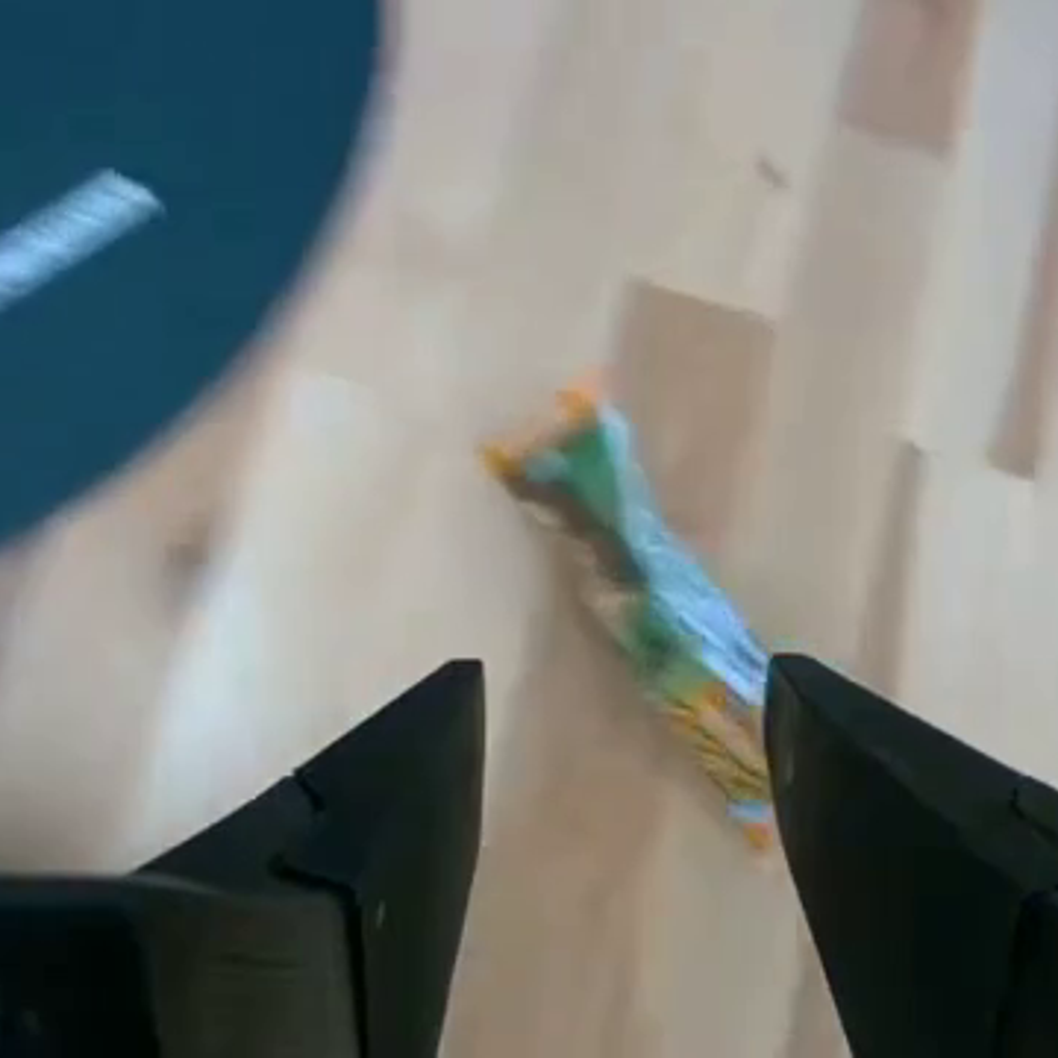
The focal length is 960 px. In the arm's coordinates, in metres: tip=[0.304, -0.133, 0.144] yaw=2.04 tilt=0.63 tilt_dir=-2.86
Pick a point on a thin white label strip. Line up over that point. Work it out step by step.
Thin white label strip: at (83, 221)
Where the gripper would land: (507, 761)
Gap right in the picture ≈ -0.125 m
Gap up in the picture ≈ 0.152 m
Picture right, in the arm's axes = (cos(yaw), sin(yaw)) = (cos(2.04), sin(2.04)) = (-0.452, 0.892)
Picture up, in the arm's axes = (-sin(yaw), cos(yaw)) = (-0.892, -0.452)
Move = gap right * picture right + gap up * picture up = -0.125 * (-0.452, 0.892) + 0.152 * (-0.892, -0.452) = (-0.079, -0.180) m
Target = tip + move = (0.304, -0.133) + (-0.079, -0.180) = (0.225, -0.313) m
Length of the move = sqrt((-0.079)^2 + (-0.180)^2) = 0.197 m
Already lined up (within 0.02 m)? 0.197 >= 0.02, so no
